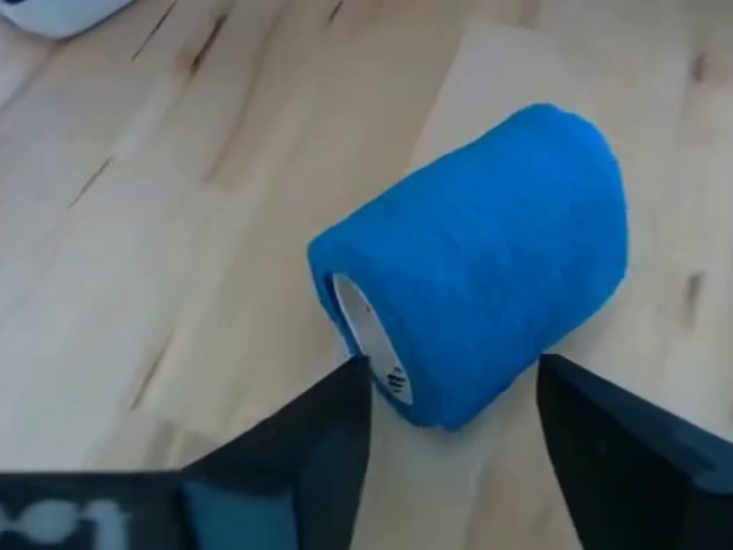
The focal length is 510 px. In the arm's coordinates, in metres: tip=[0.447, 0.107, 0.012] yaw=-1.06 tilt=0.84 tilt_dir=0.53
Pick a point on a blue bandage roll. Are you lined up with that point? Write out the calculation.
Blue bandage roll: at (481, 252)
Spot straight below the gripper: (460, 379)
Error right in the image ~ 0.003 m
Error up in the image ~ 0.016 m
Image right, in the arm's axes = (cos(yaw), sin(yaw)) = (cos(-1.06), sin(-1.06)) = (0.489, -0.872)
Image up, in the arm's axes = (-sin(yaw), cos(yaw)) = (0.872, 0.489)
Move = error right * image right + error up * image up = 0.003 * (0.489, -0.872) + 0.016 * (0.872, 0.489) = (0.015, 0.005) m
Goal = tip + move = (0.447, 0.107) + (0.015, 0.005) = (0.462, 0.112) m
Length of the move = sqrt(0.015**2 + 0.005**2) = 0.016 m
Lined up (within 0.02 m)? 0.016 < 0.02, so yes
